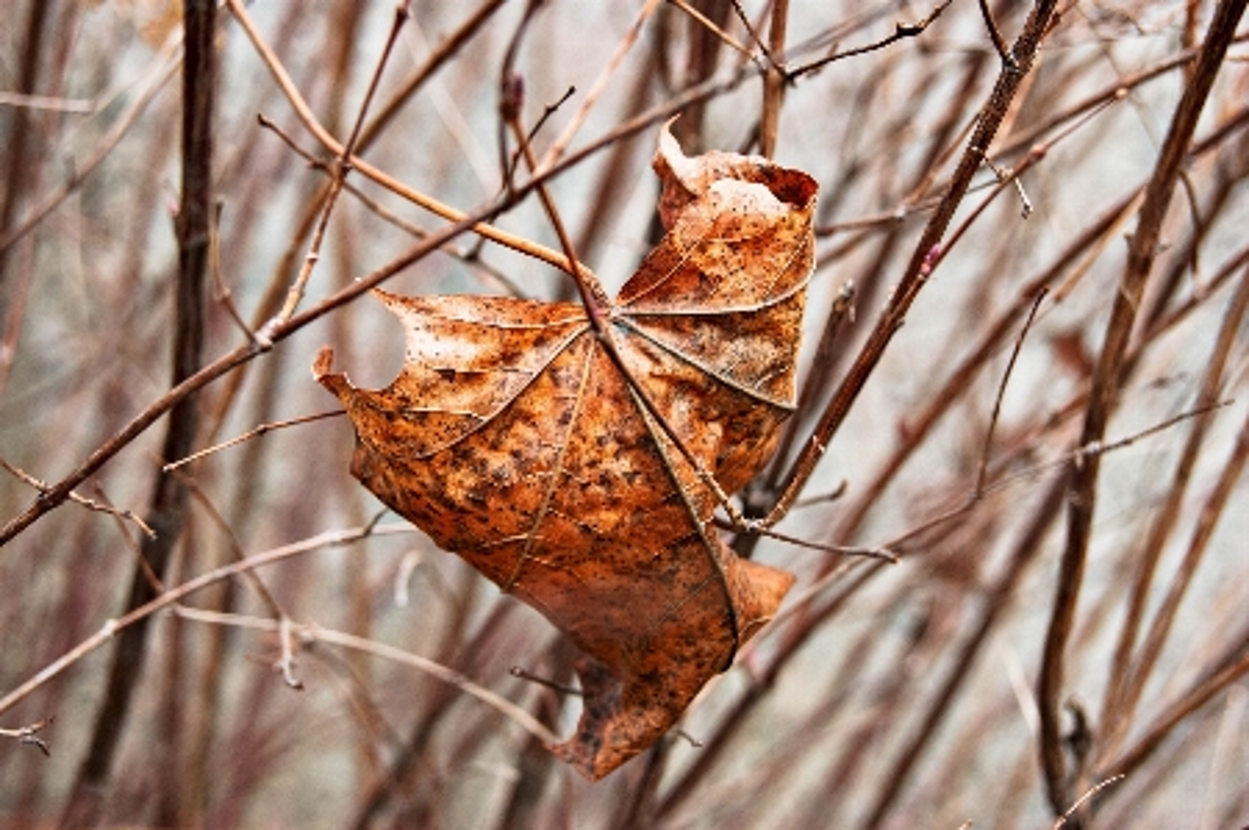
> From the dead leaf fragment @ (x=609, y=442), how far is the spot at (x=537, y=534)? In centimetres, please. A rough figure will do. Say it as you would aloud.
two centimetres
> Estimate how far from the lens the dead leaf fragment @ (x=609, y=442) is. In centimetres, please. A rough figure will do. Say it as you would aloud.
thirty-one centimetres
> What distance is the spot at (x=587, y=545) from the camera at? In centimetres, please. A rough figure will do. Say it as you would aloud.
thirty-one centimetres
> Checking: how far is the spot at (x=612, y=503) from my camera right now? In centimetres, please. A rough figure will do. Say it as you would aloud.
thirty-one centimetres
> Let me know the depth of the spot at (x=537, y=534). In centimetres, please. A rough figure will do. Say it as you would aloud.
thirty-one centimetres
> What depth would a depth sensor at the camera report for the spot at (x=620, y=420)? In centimetres, please. A rough figure will do. Say it as you would aloud.
thirty-one centimetres
